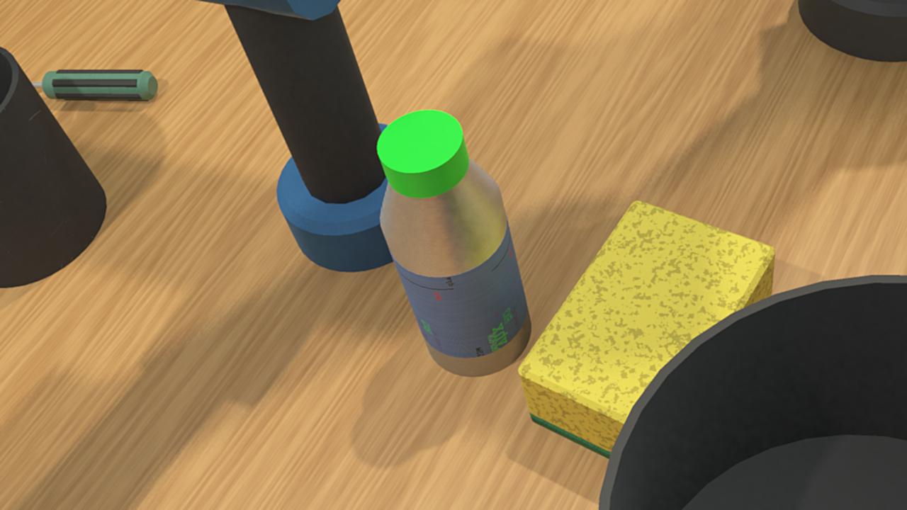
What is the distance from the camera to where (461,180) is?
360mm

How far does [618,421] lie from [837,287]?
0.092 meters

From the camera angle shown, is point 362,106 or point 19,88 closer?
point 362,106

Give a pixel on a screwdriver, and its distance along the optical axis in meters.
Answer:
(99, 85), 0.580 meters

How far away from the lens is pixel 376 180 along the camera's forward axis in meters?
0.458

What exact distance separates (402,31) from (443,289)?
0.797 feet

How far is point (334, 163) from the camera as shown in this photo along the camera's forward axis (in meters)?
0.439

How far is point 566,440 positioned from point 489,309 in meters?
0.060

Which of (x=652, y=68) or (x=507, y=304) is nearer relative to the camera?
(x=507, y=304)

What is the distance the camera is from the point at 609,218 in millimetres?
470

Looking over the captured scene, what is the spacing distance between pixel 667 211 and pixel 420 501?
151 millimetres

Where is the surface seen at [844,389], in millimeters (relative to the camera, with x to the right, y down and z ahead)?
(135, 47, 358)

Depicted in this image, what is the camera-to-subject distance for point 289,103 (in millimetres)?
413

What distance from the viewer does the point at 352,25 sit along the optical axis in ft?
1.950

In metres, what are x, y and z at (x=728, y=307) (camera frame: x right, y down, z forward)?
(0.102, 0.020, 0.384)

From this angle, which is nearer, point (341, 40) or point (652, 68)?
point (341, 40)

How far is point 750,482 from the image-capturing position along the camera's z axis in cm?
37.6

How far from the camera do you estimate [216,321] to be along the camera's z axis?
0.477 m

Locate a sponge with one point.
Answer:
(636,319)
